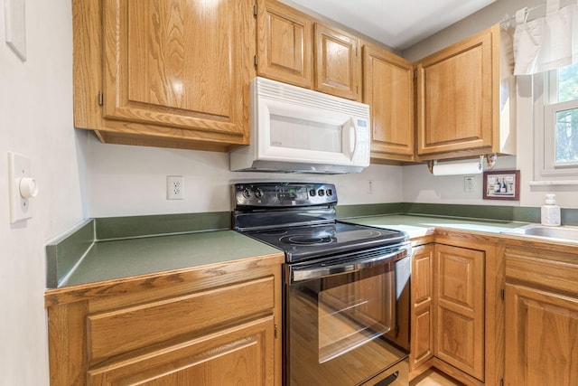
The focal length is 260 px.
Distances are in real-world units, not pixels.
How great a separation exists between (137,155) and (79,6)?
1.98 ft

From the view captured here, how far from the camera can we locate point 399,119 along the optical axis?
73.5 inches

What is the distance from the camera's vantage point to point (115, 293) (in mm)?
705

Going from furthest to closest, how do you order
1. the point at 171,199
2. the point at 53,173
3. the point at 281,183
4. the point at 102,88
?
1. the point at 281,183
2. the point at 171,199
3. the point at 102,88
4. the point at 53,173

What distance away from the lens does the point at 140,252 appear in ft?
3.27

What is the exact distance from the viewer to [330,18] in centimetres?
194

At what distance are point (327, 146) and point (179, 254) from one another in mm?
935

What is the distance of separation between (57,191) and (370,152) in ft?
5.24

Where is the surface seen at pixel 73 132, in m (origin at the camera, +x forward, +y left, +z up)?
(0.94, 0.79, 0.22)

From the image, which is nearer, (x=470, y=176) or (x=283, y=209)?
(x=283, y=209)

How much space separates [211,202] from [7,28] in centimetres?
108

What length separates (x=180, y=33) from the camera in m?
1.08

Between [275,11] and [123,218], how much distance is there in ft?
4.23

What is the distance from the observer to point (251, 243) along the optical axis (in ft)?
3.78

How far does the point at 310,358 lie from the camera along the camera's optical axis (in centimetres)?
103

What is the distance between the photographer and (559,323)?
112 centimetres

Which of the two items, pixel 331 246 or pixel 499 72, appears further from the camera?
pixel 499 72

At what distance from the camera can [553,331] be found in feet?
3.73

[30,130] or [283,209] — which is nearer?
[30,130]

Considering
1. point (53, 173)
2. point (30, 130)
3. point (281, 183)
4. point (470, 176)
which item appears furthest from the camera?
point (470, 176)

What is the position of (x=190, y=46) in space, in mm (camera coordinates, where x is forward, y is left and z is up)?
(1103, 426, 630)

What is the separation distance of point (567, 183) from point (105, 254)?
2.42 meters

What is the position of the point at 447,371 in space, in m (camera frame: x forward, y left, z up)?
(1.54, -0.95, -1.07)
